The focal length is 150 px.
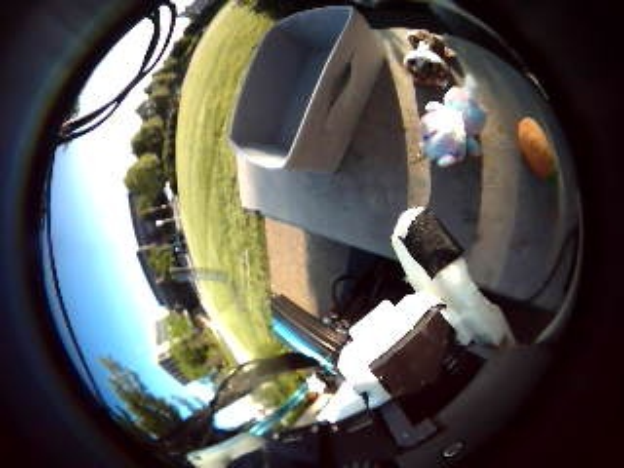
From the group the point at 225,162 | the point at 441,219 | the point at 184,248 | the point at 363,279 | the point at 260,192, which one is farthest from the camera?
the point at 184,248

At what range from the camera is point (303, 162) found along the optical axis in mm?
238

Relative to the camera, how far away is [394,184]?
269 mm

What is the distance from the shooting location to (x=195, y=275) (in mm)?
1597

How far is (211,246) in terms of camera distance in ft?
11.377

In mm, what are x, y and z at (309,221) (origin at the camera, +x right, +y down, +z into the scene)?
(-6, -27, 446)

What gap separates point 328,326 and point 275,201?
0.420 metres

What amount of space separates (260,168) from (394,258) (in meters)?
0.527

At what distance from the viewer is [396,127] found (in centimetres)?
22.6

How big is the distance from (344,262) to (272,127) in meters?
0.957

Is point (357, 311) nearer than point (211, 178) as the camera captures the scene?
Yes

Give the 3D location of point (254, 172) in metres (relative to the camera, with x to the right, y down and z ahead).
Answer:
(-0.226, -0.230, 0.545)

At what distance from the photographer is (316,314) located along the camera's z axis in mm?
1474

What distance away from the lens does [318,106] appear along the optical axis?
173mm

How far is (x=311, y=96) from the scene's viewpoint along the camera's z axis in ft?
0.991

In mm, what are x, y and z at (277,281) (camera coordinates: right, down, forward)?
(-415, 643, 1767)

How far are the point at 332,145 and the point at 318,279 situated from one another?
1203mm

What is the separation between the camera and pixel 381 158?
0.880ft

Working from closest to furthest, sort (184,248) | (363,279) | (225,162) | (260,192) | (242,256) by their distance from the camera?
(363,279) → (260,192) → (225,162) → (242,256) → (184,248)

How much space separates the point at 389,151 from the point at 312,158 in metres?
0.155

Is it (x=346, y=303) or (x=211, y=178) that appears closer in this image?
(x=346, y=303)

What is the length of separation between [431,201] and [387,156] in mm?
125

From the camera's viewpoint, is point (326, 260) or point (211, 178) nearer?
point (326, 260)
